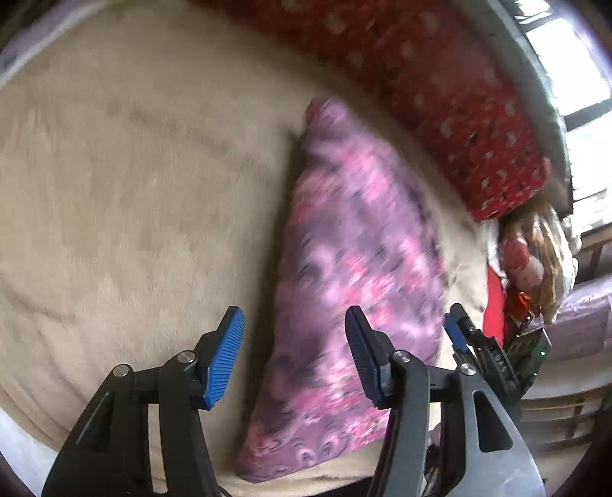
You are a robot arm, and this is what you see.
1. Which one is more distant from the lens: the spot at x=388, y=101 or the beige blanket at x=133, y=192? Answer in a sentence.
When the spot at x=388, y=101 and the beige blanket at x=133, y=192 are compared by camera distance, the farther is the spot at x=388, y=101.
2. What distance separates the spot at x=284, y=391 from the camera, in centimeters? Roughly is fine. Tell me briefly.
The spot at x=284, y=391 is at a depth of 14 cm.
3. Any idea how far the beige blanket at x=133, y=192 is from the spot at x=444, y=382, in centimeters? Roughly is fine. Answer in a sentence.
A string stretched from the beige blanket at x=133, y=192 to the spot at x=444, y=382 would measure 22 cm.
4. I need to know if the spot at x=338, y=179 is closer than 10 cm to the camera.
no
